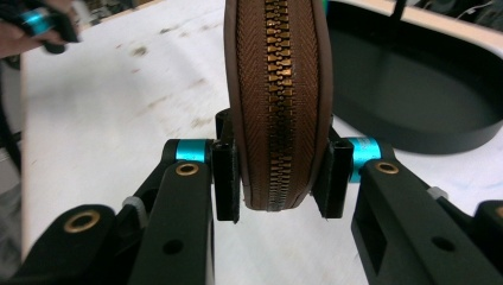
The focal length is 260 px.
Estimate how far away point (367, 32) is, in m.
0.341
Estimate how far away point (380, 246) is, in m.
0.071
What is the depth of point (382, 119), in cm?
21.0
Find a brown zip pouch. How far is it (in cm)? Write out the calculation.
Location: (278, 56)
Edges: (230, 105), (331, 105)
Size in pixels = 331 - 230 = 101 px
True size: about 3.1 cm
Distance = focal length * true size / size in pixels = 260 * 3.1 / 101 = 8.0 cm
